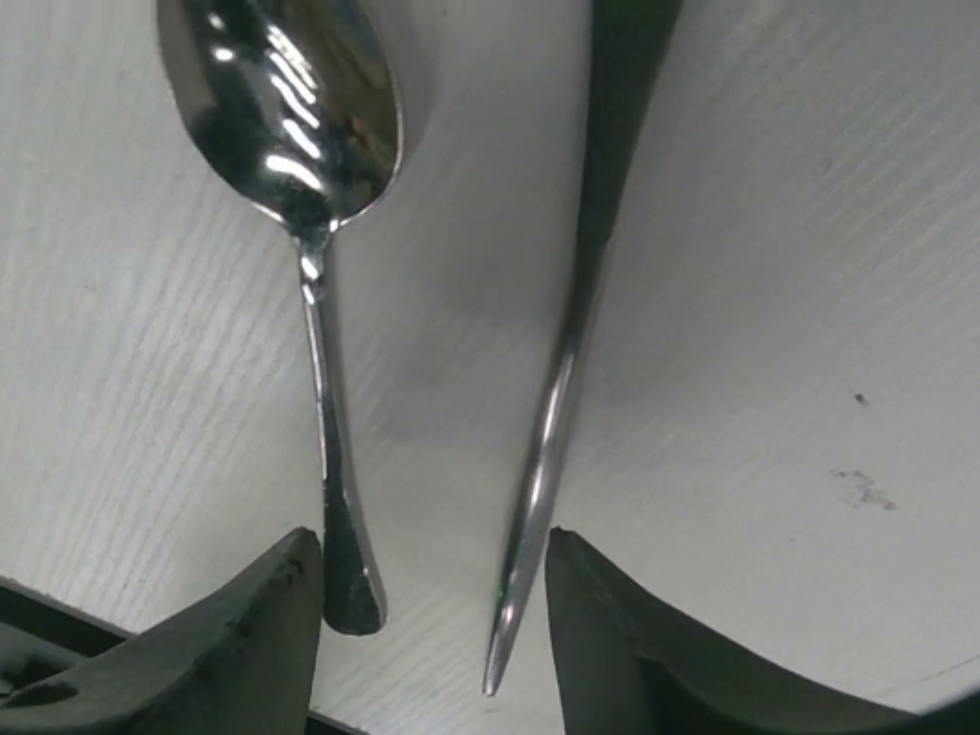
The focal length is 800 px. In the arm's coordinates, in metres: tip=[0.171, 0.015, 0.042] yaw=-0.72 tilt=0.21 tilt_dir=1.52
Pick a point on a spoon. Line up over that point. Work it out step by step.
Spoon: pixel (279, 72)
Going straight down, the gripper lands at: (452, 444)
Offset right in the picture ≈ -0.022 m
Offset up in the picture ≈ 0.079 m
Picture right, in the arm's axes = (cos(yaw), sin(yaw)) = (cos(-0.72), sin(-0.72)) = (0.752, -0.659)
Picture up, in the arm's axes = (-sin(yaw), cos(yaw)) = (0.659, 0.752)
Move = offset right * picture right + offset up * picture up = -0.022 * (0.752, -0.659) + 0.079 * (0.659, 0.752) = (0.036, 0.074) m
Target = tip + move = (0.171, 0.015) + (0.036, 0.074) = (0.207, 0.089) m
Distance to move = sqrt(0.036^2 + 0.074^2) = 0.082 m
Lined up to begin with (within 0.02 m)? 0.082 >= 0.02, so no
